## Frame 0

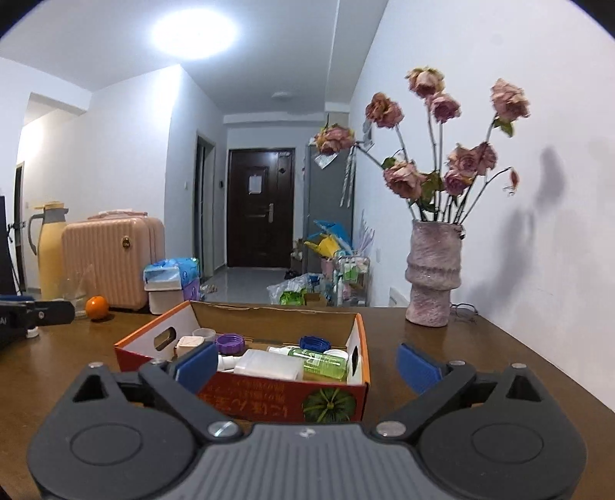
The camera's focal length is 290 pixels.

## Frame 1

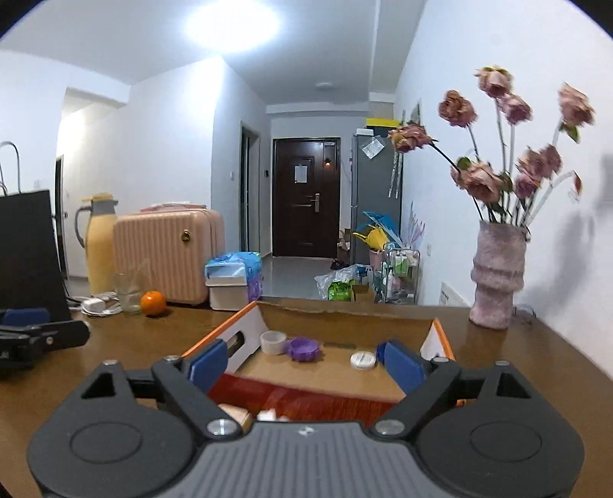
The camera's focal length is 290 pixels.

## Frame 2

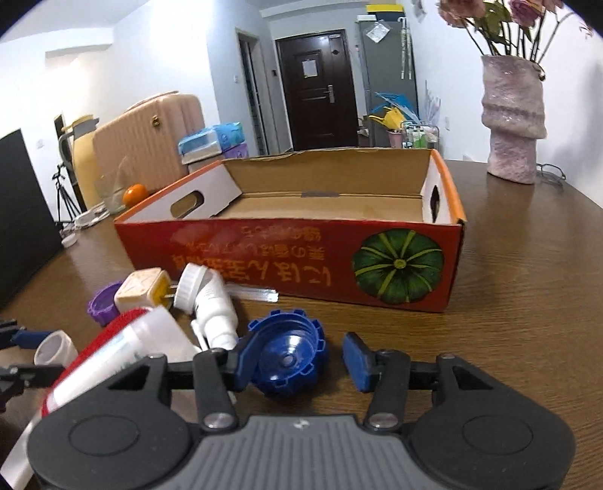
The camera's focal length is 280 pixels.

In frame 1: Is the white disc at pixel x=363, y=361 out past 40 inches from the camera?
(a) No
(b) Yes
a

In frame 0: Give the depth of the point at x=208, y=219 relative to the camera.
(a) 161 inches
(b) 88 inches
a

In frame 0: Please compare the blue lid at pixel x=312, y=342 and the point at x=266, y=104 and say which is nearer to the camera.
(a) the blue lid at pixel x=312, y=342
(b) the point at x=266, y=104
a

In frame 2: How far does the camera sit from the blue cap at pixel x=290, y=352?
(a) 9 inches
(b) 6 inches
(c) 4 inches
b

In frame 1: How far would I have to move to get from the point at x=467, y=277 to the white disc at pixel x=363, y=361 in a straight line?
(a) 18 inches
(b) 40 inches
b

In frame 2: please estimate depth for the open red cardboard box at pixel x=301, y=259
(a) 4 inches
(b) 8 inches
b

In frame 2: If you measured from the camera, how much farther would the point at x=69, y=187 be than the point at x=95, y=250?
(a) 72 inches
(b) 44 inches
a

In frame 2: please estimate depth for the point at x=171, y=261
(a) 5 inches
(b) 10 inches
b

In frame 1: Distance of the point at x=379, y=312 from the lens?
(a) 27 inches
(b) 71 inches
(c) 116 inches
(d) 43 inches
a

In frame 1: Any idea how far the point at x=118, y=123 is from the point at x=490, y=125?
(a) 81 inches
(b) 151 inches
b

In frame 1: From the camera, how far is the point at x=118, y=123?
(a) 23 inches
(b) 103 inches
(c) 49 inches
b

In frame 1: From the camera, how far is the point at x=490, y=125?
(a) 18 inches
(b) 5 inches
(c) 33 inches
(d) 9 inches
c

